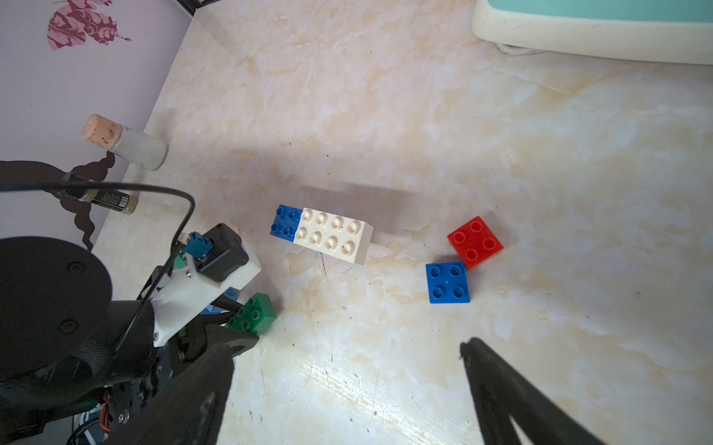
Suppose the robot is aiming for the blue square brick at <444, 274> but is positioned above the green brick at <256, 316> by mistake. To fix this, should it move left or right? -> right
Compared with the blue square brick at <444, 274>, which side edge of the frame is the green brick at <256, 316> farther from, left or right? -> right
